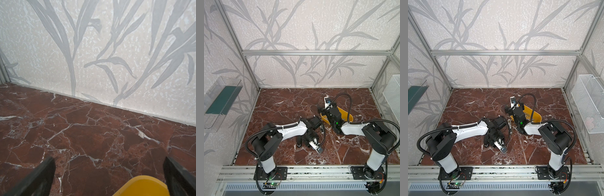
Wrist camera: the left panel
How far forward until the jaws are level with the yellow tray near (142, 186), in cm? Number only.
4.5
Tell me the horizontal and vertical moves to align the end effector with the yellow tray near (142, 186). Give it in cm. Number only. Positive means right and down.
(6.1, 12.8)
